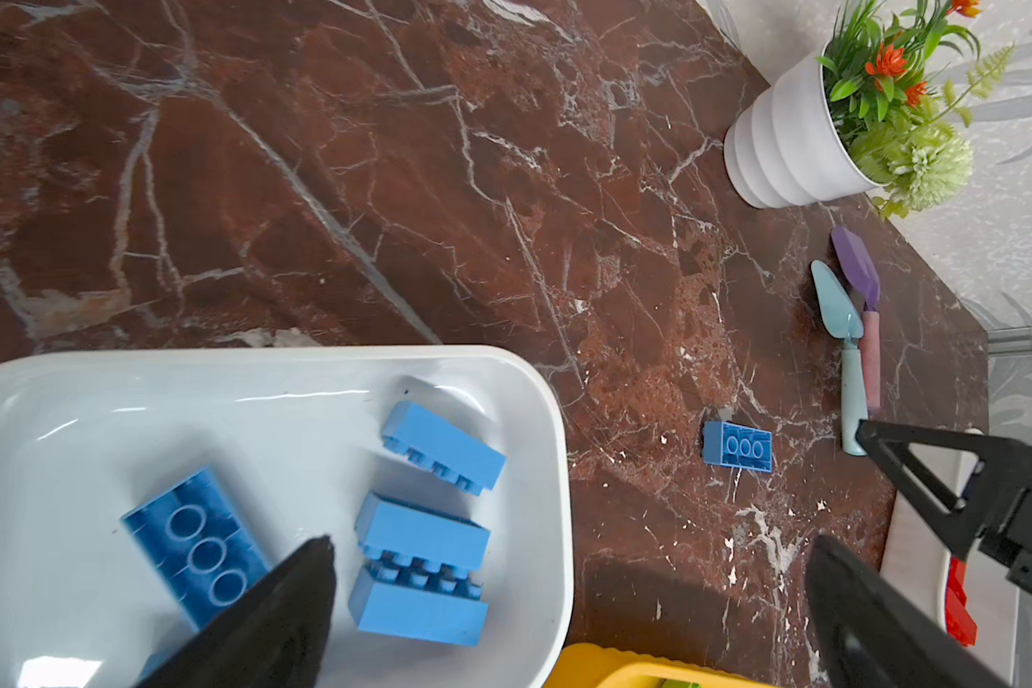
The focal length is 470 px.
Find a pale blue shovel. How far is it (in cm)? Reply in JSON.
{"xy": [840, 314], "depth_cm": 50.6}
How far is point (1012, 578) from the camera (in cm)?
24.5
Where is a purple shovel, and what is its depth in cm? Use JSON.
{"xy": [854, 258], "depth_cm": 55.2}
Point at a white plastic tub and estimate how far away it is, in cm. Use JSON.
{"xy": [49, 443], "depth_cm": 19.8}
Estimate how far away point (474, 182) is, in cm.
32.8
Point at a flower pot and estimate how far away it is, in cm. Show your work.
Position in the image: (789, 165)
Endpoints: (763, 92), (812, 203)
Apparent size = √((812 - 763)² + (203 - 92)²) = 121 px
Physical size ≈ 10.5 cm
Distance = focal length × physical size / apparent size = 470 × 10.5 / 121 = 40.8 cm
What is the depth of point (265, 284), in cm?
25.3
